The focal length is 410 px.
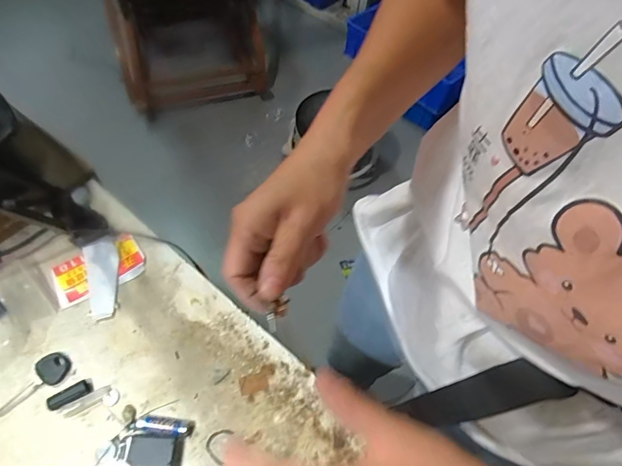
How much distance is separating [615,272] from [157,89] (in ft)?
5.412

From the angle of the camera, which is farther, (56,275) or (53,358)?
(56,275)

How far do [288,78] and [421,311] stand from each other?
1.652 m

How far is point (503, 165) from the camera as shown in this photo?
0.210 m

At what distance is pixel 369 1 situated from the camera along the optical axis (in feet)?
6.153

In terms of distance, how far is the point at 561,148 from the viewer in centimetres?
18.4

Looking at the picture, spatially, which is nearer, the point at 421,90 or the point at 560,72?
the point at 560,72

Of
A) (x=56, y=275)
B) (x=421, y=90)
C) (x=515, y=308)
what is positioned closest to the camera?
(x=515, y=308)

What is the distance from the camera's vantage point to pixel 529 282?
0.220 metres

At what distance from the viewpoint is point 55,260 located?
50.1cm

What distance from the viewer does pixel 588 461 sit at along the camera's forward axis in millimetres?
315

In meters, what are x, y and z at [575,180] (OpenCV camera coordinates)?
(0.115, -0.023, 0.183)

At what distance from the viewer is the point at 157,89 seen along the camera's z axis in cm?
155.7

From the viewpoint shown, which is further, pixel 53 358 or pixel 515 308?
pixel 53 358

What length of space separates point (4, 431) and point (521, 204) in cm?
48.9

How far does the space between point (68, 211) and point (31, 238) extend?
80 mm

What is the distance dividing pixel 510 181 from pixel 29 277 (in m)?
0.517

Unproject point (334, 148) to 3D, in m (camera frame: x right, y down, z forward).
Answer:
(0.014, -0.052, 0.253)

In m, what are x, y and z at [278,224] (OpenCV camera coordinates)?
(-0.020, -0.005, 0.249)

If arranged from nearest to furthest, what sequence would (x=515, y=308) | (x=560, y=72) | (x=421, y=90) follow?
(x=560, y=72) < (x=515, y=308) < (x=421, y=90)

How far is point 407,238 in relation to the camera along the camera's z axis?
0.388 metres

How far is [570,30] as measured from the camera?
0.172 meters

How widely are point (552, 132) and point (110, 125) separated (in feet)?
7.047
